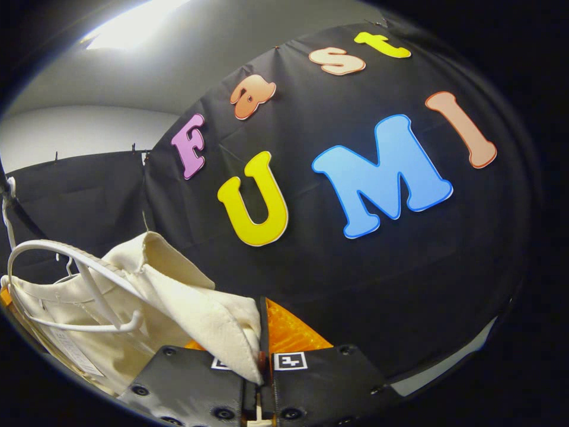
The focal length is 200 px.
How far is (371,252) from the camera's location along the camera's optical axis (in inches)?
18.29

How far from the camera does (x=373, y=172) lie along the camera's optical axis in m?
0.456

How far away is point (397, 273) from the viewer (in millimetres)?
428

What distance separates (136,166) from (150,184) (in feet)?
0.802

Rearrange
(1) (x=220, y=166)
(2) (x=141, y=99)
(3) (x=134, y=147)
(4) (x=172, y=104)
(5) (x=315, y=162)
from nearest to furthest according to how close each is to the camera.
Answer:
(5) (x=315, y=162)
(1) (x=220, y=166)
(3) (x=134, y=147)
(2) (x=141, y=99)
(4) (x=172, y=104)

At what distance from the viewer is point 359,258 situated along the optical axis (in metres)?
0.478

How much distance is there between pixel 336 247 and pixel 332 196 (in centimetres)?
16.0

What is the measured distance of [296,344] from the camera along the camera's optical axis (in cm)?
8.1

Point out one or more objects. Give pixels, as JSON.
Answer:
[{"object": "black rail", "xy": [5, 196]}, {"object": "cream garment", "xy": [156, 303]}, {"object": "white hanger", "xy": [92, 294]}]

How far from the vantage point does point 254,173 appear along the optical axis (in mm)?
603

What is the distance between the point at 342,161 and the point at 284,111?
296 mm

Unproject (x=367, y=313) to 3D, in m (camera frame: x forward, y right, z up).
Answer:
(0.456, 0.265, -0.334)

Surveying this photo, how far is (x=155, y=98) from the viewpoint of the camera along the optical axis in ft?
5.021

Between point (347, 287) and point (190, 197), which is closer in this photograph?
point (347, 287)

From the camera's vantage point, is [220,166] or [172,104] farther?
[172,104]

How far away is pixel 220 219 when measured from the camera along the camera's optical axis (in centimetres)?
69.4

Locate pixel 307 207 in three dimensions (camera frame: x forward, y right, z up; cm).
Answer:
(54.5, 6.8, 2.0)

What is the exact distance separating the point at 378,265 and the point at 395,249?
6.7 cm
